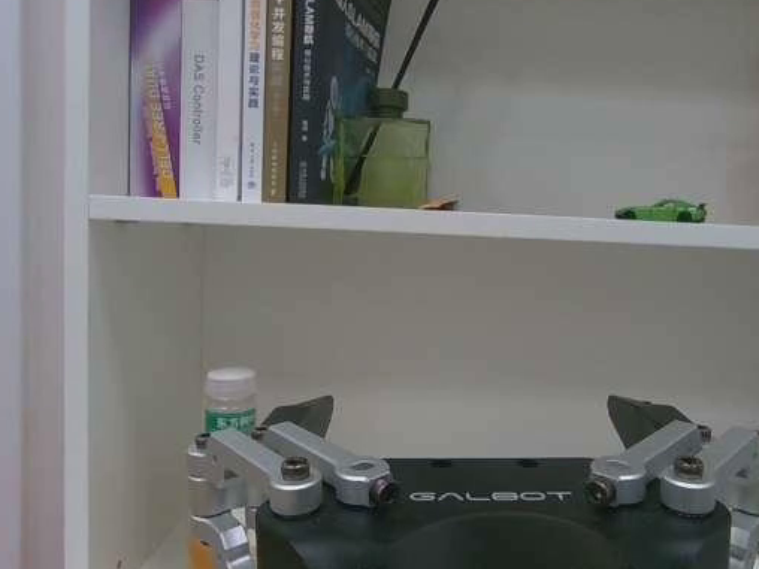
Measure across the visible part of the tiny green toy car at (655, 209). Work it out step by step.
Real size ≈ 7.7 cm
Edges: (620, 208), (707, 212)
Size in pixels = √((707 − 620)² + (212 − 208)²) = 87 px
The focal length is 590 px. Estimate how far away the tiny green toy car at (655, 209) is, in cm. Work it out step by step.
Distance from the camera = focal length × real size ÷ size in pixels = 590 × 7.7 ÷ 87 = 52.2 cm
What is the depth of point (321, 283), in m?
0.690
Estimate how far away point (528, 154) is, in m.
0.688
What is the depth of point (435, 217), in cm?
44.9
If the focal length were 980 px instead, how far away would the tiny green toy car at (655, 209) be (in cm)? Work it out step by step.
Distance from the camera = focal length × real size ÷ size in pixels = 980 × 7.7 ÷ 87 = 86.7 cm
